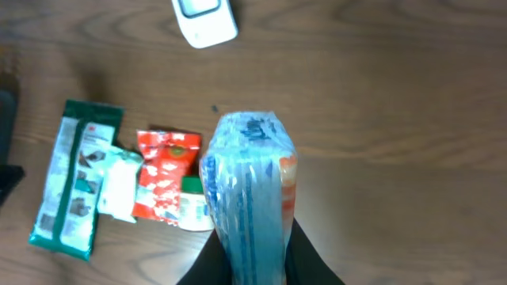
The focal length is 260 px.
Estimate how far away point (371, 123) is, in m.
0.428
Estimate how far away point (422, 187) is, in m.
0.406
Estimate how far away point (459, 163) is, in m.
0.399
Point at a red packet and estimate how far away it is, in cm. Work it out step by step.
Pixel: (169, 149)
Edge pixels: (162, 220), (169, 132)
Span in the image = √((169 − 162)² + (220 − 132)²) = 88 px
Real span ≈ 15.6 cm
Depth = focal length × real span ÷ span in the image = 260 × 15.6 ÷ 88 = 46.1 cm
